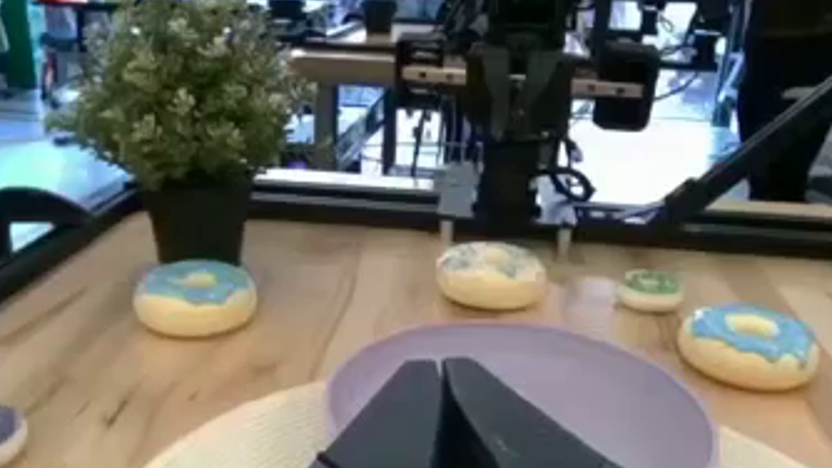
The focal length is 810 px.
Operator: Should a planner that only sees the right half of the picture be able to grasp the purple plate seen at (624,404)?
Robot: Yes.
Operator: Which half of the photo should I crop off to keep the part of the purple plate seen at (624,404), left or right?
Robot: Left.
